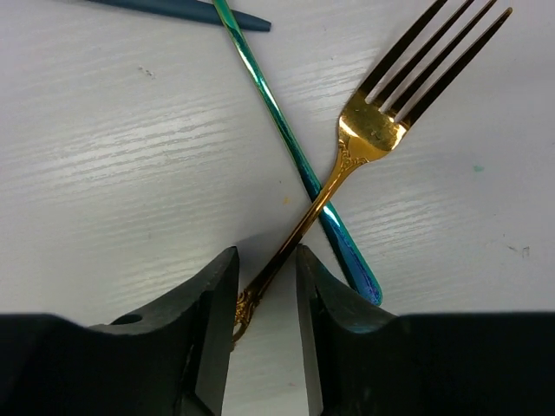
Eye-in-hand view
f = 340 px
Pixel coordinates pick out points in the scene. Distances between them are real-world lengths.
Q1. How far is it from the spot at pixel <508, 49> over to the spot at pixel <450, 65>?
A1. 24 millimeters

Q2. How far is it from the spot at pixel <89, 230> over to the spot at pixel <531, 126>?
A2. 194 millimeters

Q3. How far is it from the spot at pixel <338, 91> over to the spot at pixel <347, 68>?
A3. 9 millimeters

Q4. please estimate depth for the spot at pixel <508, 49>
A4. 135 millimeters

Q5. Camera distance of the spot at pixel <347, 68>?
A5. 137 millimeters

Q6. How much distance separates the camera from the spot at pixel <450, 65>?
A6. 136 millimeters

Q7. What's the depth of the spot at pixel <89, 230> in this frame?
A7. 151 millimeters

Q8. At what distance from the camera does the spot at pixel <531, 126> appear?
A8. 141 millimeters

